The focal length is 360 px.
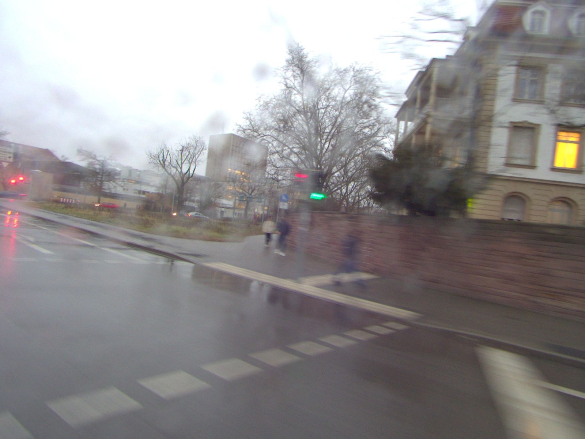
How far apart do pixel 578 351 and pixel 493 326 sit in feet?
4.74

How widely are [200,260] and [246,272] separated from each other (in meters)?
2.08

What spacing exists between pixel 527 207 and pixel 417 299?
1991cm

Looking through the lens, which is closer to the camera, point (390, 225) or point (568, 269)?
point (568, 269)

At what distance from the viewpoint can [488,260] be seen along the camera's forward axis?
10.9 metres

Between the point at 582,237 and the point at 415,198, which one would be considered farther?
the point at 415,198

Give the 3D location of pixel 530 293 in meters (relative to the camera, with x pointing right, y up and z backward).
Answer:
(6.59, -1.98, -10.00)

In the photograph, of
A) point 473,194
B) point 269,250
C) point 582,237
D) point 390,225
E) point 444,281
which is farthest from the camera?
point 269,250

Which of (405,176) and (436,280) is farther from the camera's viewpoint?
(436,280)

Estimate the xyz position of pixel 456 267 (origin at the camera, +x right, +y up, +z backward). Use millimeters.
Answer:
(5241, -1495, -11552)

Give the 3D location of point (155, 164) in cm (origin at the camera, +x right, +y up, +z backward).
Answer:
(-1791, 697, -4738)

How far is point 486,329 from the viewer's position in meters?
7.17

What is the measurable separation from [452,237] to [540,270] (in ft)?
8.48

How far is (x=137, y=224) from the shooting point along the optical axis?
944 inches

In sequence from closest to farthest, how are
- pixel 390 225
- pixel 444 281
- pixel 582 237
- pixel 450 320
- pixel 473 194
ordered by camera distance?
pixel 450 320 → pixel 582 237 → pixel 473 194 → pixel 444 281 → pixel 390 225

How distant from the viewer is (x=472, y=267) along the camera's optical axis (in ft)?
36.7

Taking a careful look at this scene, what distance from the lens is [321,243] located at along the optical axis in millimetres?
17892

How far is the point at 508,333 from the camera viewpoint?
7090mm

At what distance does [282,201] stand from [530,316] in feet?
60.1

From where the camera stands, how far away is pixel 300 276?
10.3 m

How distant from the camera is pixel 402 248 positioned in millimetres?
13232

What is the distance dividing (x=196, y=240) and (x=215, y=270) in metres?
7.79

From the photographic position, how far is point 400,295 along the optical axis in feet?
33.6
